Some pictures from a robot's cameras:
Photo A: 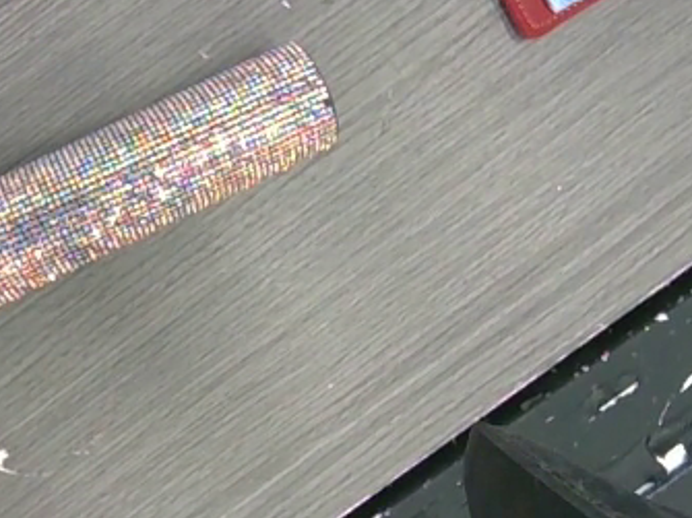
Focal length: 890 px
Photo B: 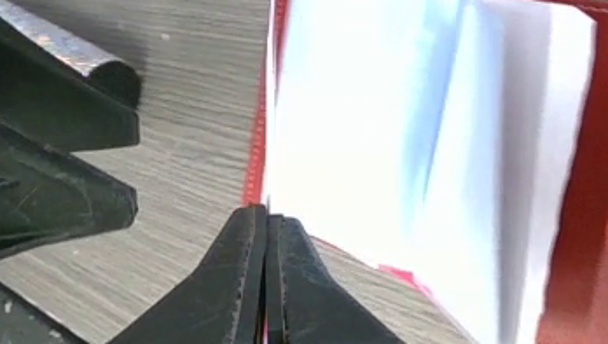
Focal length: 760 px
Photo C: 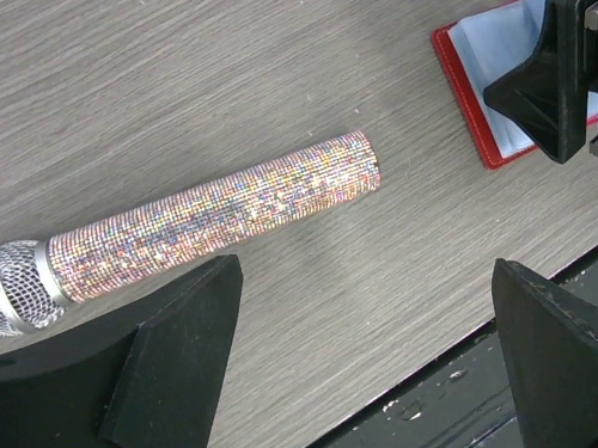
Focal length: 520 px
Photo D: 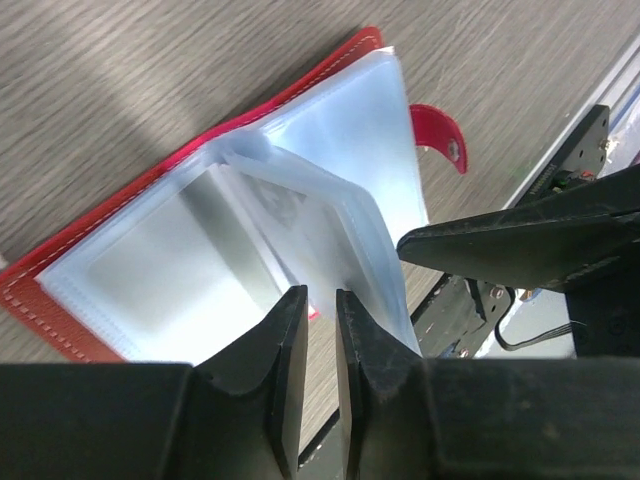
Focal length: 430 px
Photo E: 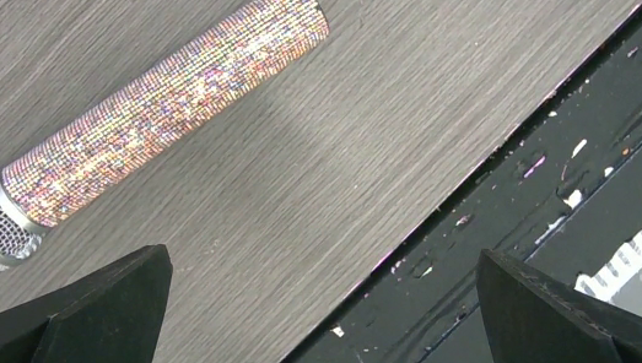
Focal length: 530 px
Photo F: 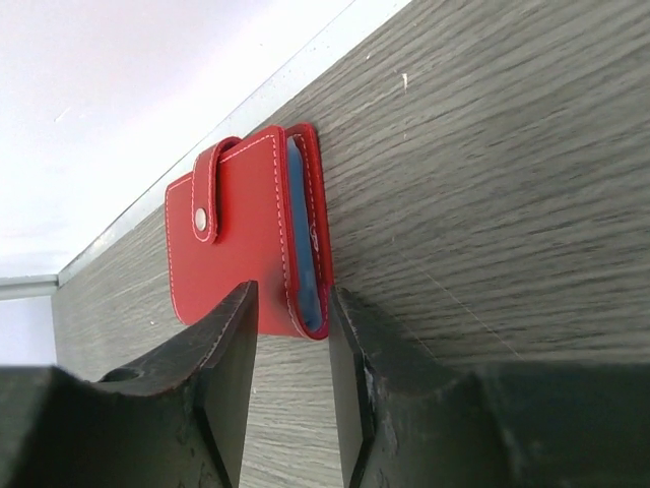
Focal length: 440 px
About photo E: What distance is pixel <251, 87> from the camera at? Its depth is about 290 mm.
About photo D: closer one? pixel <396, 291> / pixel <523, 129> Should be pixel <396, 291>.
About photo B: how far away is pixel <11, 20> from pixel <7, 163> They're about 207 mm apart.
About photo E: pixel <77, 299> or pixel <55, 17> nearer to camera It's pixel <77, 299>.
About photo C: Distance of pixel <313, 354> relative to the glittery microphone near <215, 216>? Estimated: 116 mm.
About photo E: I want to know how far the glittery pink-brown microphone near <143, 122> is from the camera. The depth is 270 mm.
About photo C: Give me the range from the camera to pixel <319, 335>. That's 343 mm.
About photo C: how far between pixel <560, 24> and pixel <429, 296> Around 195 mm.
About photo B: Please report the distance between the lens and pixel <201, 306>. Roughly 94 mm.
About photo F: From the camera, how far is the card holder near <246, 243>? About 165 mm.
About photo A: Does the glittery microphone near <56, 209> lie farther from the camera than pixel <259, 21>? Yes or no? no
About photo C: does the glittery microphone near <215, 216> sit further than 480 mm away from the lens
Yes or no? no
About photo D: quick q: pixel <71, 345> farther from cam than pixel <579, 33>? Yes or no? no
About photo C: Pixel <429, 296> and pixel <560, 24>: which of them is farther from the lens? Pixel <429, 296> sits farther back.
